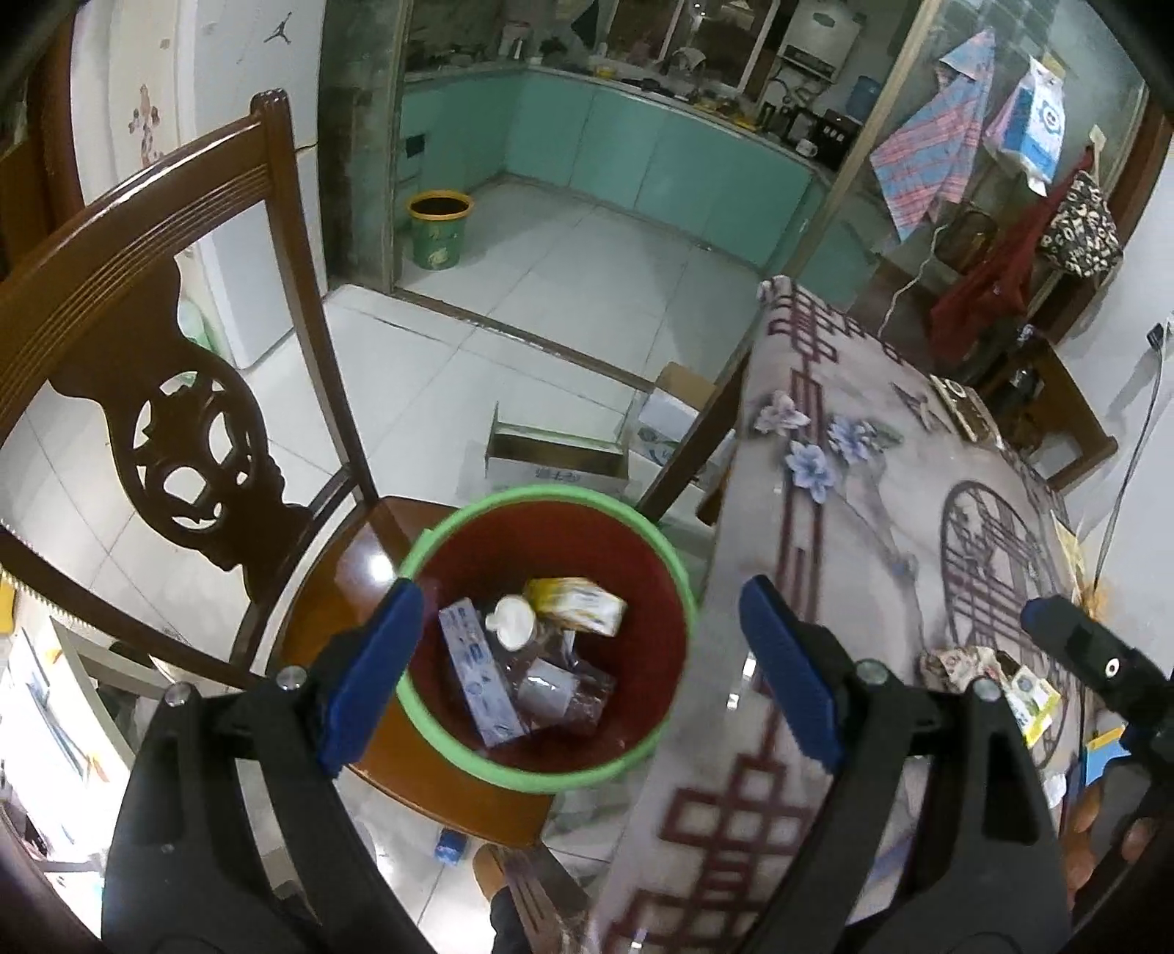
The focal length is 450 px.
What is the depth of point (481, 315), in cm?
151.4
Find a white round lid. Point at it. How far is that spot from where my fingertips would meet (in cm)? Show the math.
Where the fingertips would meet: at (584, 578), depth ≈ 13.1 cm
White round lid: at (510, 620), depth ≈ 38.4 cm
Forward = object depth − fingertip depth = 38.4 − 13.1 = 25.3 cm
Right of the fingertips ≈ -6.7 cm
Down from the fingertips ≈ 10.9 cm
Straight-line distance = √(forward² + right² + down²) = √(25.3² + (-6.7)² + 10.9²) = 28.4 cm
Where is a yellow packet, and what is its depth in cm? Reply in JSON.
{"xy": [580, 602], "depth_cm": 37.7}
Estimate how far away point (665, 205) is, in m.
2.22
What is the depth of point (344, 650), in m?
0.08
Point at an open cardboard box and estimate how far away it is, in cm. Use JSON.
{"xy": [558, 455], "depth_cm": 105.7}
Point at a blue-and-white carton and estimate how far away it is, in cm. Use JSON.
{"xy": [477, 675], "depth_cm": 37.9}
